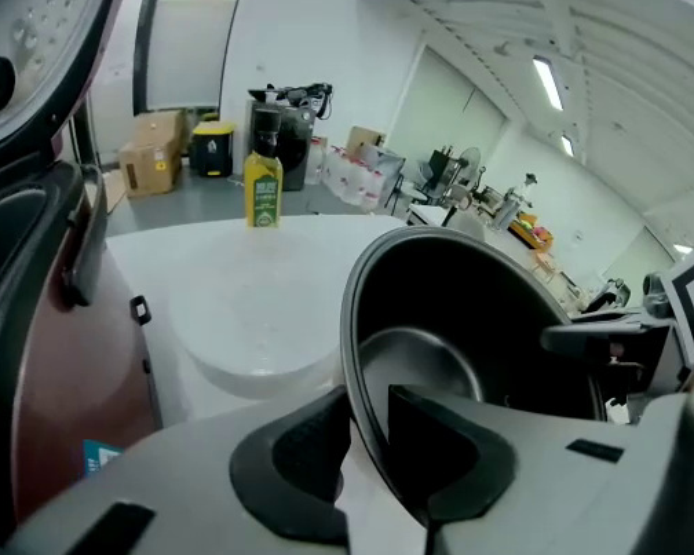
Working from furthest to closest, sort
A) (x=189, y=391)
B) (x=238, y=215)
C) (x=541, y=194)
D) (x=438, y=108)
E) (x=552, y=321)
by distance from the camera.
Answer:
(x=541, y=194) > (x=438, y=108) > (x=238, y=215) > (x=189, y=391) > (x=552, y=321)

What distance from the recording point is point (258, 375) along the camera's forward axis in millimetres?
182

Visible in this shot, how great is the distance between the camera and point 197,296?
22.8 centimetres

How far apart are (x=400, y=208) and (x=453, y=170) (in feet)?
4.87

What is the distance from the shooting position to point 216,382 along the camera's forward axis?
17.8 cm

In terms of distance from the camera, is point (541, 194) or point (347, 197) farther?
point (541, 194)

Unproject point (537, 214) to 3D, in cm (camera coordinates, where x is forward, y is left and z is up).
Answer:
(391.1, -474.3, 166.0)

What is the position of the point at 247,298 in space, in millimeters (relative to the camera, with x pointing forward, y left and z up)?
(249, 125, -25)

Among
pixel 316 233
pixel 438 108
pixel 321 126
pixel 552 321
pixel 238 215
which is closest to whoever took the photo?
pixel 552 321

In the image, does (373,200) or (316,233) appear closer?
(316,233)

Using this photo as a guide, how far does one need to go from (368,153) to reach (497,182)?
4.33 m

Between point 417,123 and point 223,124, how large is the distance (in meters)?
2.89

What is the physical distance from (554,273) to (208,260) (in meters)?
4.50

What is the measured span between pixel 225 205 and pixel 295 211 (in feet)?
2.12

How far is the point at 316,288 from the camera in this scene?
286mm

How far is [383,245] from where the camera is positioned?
139 millimetres

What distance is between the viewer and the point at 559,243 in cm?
355.6

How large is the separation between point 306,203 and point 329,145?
1.17m

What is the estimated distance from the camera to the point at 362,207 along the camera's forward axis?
101.28 inches

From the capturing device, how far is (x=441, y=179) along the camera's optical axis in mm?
3347

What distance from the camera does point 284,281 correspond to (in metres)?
0.28

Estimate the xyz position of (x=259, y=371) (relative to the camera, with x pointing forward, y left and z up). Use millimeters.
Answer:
(184, 85, -89)

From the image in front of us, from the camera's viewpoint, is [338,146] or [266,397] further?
[338,146]
